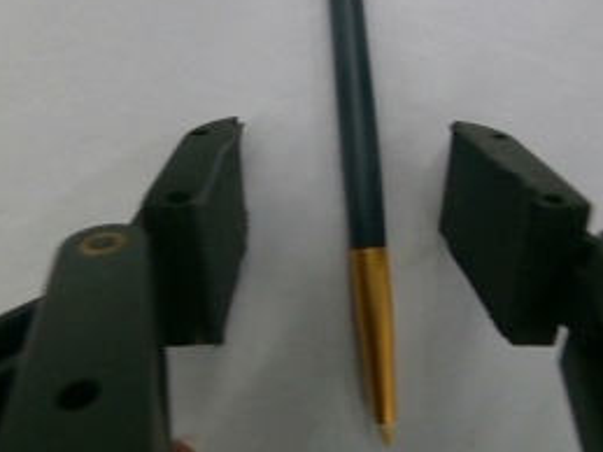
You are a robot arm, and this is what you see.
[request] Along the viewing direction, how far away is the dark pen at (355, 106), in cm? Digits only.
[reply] 10.5
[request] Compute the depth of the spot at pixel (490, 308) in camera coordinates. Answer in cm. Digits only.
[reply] 8.2
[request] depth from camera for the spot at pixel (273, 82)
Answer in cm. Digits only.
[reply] 10.7
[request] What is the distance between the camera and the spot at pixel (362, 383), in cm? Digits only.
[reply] 10.8
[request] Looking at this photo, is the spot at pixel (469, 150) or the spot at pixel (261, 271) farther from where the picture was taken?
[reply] spot at pixel (261, 271)
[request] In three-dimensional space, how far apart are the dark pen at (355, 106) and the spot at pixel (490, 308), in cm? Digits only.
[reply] 4.9
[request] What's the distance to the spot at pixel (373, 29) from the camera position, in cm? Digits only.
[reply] 10.8
